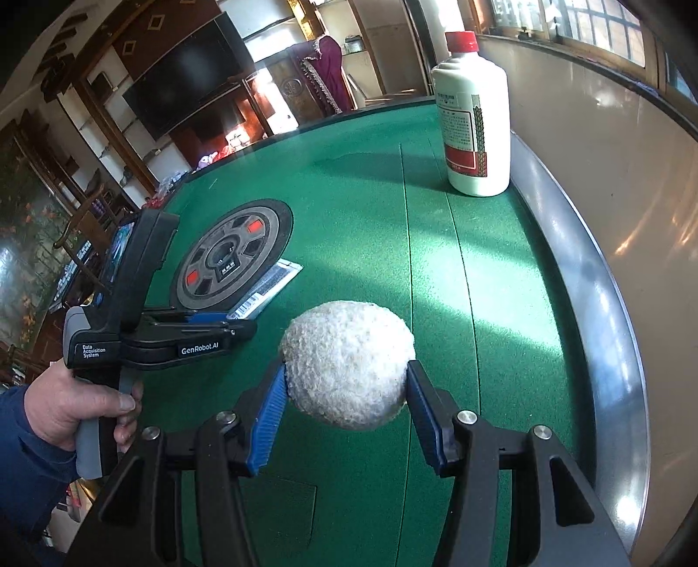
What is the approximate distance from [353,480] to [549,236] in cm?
26.4

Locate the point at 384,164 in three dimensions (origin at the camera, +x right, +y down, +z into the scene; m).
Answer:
(0.055, -0.188, 0.348)

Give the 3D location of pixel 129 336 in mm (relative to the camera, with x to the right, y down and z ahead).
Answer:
(-132, 25, 123)

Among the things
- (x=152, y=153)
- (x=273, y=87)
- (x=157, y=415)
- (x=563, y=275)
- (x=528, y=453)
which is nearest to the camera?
(x=528, y=453)

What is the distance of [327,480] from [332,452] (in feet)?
0.071

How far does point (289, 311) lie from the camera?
0.251 m

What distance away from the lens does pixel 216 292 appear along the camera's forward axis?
0.308 m

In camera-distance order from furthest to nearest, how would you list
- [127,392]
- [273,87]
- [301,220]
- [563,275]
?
[273,87], [301,220], [563,275], [127,392]

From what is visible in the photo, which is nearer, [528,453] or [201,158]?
[528,453]

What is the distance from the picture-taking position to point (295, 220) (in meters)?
0.334

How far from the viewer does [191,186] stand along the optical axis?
2.148 feet

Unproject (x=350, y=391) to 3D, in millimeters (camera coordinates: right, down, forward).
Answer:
(1, 31, 84)

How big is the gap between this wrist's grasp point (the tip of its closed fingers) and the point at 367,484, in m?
0.091

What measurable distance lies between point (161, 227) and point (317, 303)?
15.0cm

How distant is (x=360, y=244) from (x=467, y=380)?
16.8 centimetres

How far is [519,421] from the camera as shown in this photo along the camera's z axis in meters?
0.135

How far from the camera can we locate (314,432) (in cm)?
17.9

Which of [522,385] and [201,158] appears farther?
[201,158]

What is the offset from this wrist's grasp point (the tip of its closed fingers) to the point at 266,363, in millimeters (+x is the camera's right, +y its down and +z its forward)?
(-72, 23, 98)

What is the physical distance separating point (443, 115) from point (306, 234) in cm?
20.5

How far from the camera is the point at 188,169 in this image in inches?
87.67

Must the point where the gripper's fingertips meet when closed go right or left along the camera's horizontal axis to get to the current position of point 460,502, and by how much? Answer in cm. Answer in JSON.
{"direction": "right", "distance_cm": 2.3}

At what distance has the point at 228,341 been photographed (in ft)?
0.703

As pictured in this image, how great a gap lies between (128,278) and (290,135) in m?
0.590

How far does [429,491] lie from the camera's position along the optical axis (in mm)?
131

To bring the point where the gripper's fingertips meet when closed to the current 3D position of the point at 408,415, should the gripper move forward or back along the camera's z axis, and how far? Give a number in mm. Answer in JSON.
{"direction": "forward", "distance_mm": 36}

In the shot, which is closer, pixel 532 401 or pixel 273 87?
pixel 532 401
